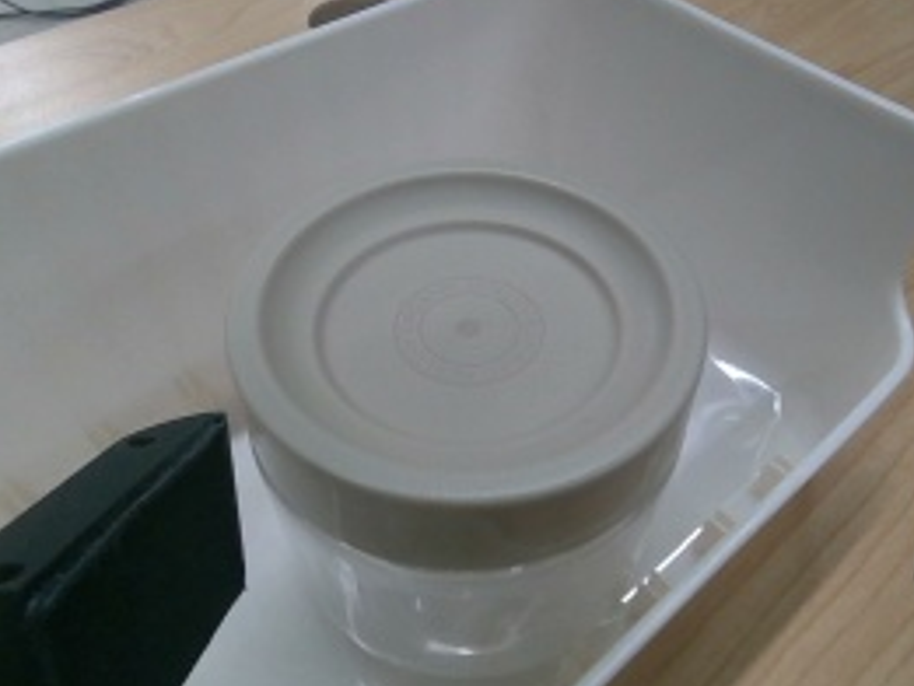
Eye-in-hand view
1. How wide is the round off-white plastic lid, for grasping purposes (centimeters)?
7 cm
